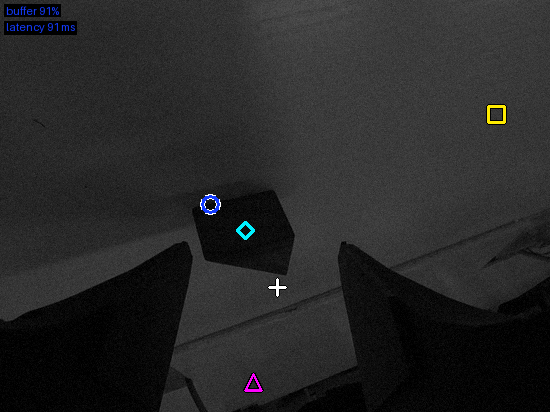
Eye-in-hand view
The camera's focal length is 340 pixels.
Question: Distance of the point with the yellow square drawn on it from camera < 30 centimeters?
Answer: Yep.

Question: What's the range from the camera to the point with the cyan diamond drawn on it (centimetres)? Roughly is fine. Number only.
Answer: 15

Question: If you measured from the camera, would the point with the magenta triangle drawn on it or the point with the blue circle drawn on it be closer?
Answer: point with the blue circle drawn on it

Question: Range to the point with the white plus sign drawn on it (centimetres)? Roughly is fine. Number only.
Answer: 27

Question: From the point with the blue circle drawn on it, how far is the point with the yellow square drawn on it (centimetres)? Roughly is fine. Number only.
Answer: 17

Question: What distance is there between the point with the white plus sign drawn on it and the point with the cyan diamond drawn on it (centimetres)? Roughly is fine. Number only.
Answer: 13

